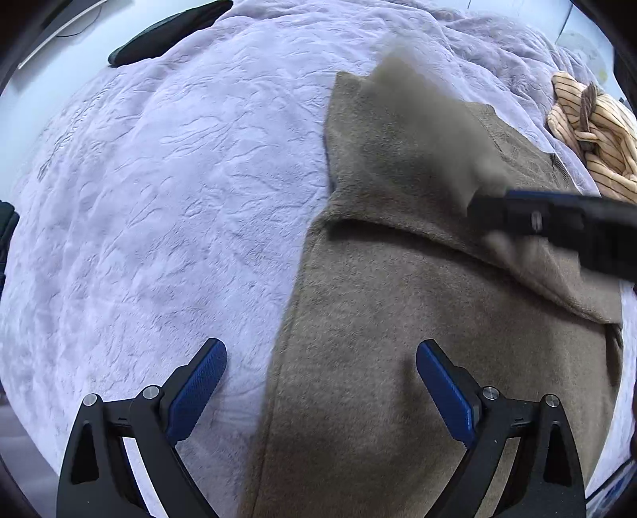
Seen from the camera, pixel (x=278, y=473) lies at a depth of 9.8 centimetres.
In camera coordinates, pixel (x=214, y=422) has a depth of 10.8 centimetres.
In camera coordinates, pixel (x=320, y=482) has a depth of 9.8 centimetres.
